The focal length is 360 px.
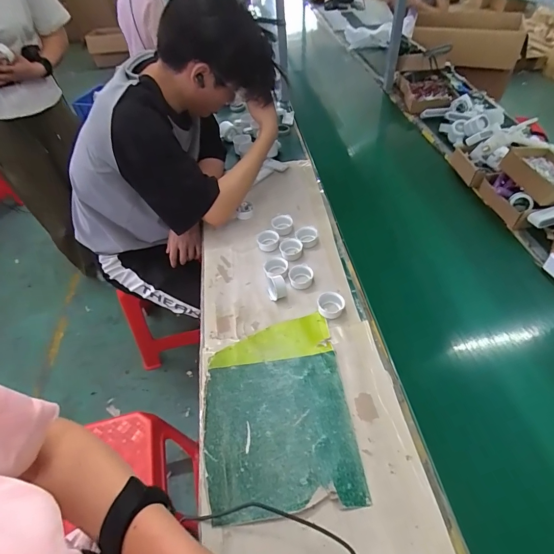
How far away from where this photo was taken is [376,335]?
0.696 m

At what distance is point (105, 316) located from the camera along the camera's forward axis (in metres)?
1.638

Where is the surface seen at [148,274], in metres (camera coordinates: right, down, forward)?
(-0.373, -0.007, 1.041)

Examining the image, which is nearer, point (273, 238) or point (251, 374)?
point (251, 374)

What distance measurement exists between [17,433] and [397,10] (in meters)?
1.664

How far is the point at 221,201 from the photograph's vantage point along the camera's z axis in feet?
2.962

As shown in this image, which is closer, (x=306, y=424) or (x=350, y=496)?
(x=350, y=496)

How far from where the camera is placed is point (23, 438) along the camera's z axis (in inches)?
11.01

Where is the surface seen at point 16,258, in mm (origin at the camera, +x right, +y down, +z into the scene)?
(-1401, -97, 1932)

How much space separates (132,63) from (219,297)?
62.4cm

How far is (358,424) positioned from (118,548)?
397 mm

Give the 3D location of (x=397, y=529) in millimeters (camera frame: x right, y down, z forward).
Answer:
(164, 343, 488)

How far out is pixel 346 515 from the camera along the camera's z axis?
501mm

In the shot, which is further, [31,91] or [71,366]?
[71,366]

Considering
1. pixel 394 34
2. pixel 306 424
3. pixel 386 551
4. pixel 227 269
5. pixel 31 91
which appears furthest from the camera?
pixel 394 34

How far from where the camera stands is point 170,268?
3.402ft

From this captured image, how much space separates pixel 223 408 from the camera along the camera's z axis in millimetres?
616

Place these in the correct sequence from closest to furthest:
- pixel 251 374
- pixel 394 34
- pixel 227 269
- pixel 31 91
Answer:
1. pixel 251 374
2. pixel 227 269
3. pixel 31 91
4. pixel 394 34

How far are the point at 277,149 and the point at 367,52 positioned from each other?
1093 mm

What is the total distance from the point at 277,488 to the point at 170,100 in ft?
2.786

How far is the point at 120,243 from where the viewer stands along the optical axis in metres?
1.027

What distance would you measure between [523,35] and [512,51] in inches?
2.82

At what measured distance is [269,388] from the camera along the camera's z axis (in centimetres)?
63.7
